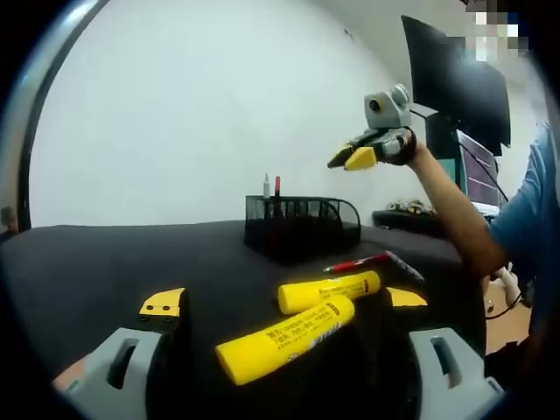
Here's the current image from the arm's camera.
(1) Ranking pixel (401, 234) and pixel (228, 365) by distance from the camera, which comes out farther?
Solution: Pixel (401, 234) is more distant.
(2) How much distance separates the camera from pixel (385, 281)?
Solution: About 20.8 centimeters.
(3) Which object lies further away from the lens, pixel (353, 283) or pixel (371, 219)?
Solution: The more distant is pixel (371, 219).
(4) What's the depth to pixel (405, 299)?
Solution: About 8.2 centimeters.
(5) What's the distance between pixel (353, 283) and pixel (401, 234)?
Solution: approx 44.4 centimeters
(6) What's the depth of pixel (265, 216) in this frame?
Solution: Estimated at 31.8 centimeters.
